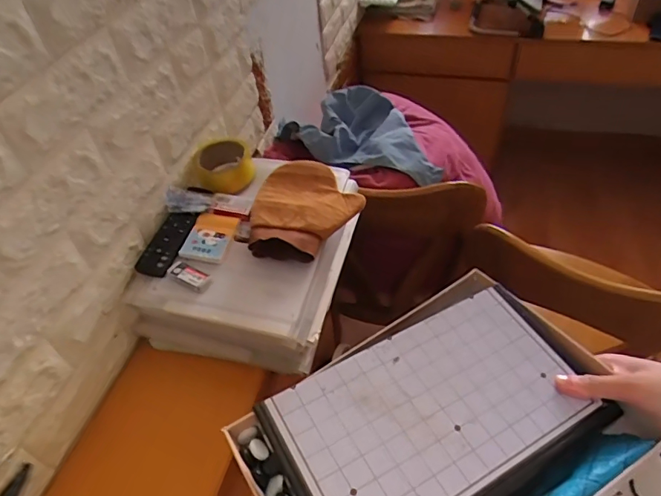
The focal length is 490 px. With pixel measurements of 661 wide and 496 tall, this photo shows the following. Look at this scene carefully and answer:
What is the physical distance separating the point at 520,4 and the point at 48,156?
4.974ft

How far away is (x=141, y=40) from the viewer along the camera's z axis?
0.644m

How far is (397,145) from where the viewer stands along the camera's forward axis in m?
0.995

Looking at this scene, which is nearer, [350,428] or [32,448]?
[350,428]

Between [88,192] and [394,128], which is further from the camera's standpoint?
[394,128]

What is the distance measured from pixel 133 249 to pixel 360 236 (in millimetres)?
474

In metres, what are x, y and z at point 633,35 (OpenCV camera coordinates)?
(0.896, -0.630, 1.442)

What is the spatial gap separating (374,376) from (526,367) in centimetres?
13.7

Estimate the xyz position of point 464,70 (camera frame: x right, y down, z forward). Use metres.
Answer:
(0.442, -0.586, 1.605)

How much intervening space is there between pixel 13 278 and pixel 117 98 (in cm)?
25.7

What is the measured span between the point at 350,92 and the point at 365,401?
852 millimetres

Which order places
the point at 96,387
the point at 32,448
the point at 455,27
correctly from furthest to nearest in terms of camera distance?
the point at 455,27 → the point at 96,387 → the point at 32,448

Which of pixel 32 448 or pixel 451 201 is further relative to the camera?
pixel 451 201

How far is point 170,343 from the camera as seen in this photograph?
72.0cm

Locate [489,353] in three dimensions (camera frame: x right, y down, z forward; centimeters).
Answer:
(14.2, 9.5, 43.7)

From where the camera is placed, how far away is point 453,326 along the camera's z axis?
0.454 meters

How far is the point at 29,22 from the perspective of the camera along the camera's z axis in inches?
19.06

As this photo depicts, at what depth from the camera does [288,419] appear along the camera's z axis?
0.387 meters

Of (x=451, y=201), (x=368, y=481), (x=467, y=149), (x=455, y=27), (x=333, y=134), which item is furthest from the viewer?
(x=455, y=27)

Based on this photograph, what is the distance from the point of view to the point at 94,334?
2.082 feet

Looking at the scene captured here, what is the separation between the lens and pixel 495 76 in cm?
161.6

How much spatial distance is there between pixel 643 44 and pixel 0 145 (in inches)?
64.48

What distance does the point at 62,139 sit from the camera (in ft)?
1.776
